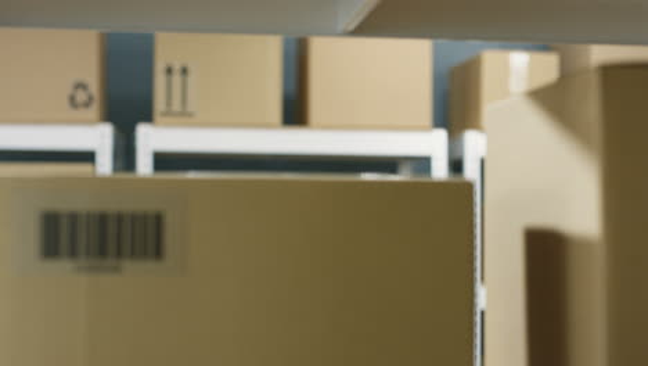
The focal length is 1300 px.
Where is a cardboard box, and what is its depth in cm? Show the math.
Pixel: (367, 83)
Edge pixels: (302, 81), (431, 85)
Span in pixels = sqrt((431 - 302)^2 + (85 - 81)^2) = 129 px
True span ≈ 38.4 cm
Depth = focal length * true span / span in pixels = 1300 * 38.4 / 129 = 387.0 cm
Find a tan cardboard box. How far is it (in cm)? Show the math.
Pixel: (219, 79)
Edge pixels: (154, 78), (283, 83)
Span in pixels = sqrt((283 - 154)^2 + (83 - 78)^2) = 129 px
True span ≈ 37.9 cm
Depth = focal length * true span / span in pixels = 1300 * 37.9 / 129 = 381.9 cm
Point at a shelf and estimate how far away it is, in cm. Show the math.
Pixel: (294, 143)
Edge pixels: (136, 137), (446, 146)
Span in pixels = sqrt((446 - 136)^2 + (146 - 137)^2) = 310 px
True span ≈ 91.7 cm
Depth = focal length * true span / span in pixels = 1300 * 91.7 / 310 = 384.5 cm
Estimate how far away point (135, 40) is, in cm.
445.1
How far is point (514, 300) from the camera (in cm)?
229.7
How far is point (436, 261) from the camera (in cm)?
205.0
